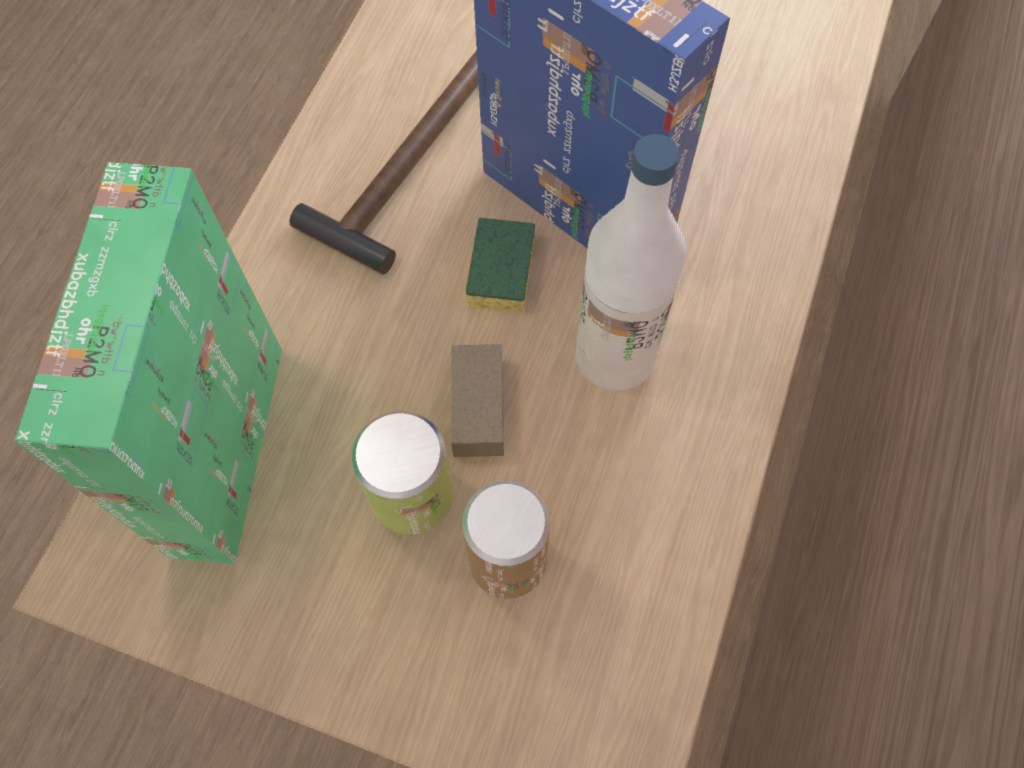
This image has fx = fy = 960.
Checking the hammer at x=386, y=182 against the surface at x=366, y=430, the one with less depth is the surface at x=366, y=430.
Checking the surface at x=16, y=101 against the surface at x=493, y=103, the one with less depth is the surface at x=493, y=103.
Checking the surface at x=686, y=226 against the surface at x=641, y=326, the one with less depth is the surface at x=641, y=326.
